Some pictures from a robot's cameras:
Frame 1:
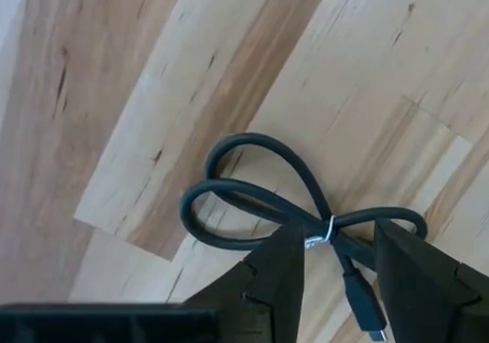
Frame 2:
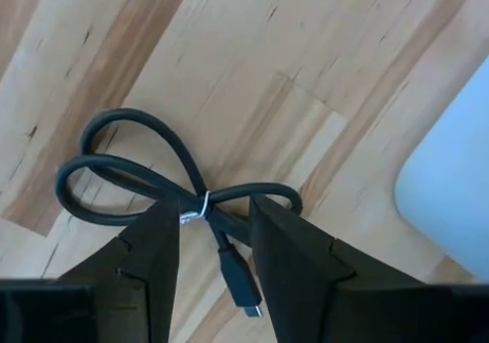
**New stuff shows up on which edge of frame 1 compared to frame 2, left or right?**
left

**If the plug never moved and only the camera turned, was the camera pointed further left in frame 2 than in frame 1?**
no

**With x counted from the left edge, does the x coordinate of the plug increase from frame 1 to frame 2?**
no

